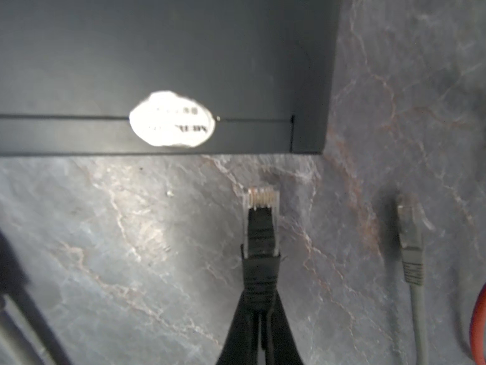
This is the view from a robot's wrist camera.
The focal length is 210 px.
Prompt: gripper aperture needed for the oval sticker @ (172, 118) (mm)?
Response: 13 mm

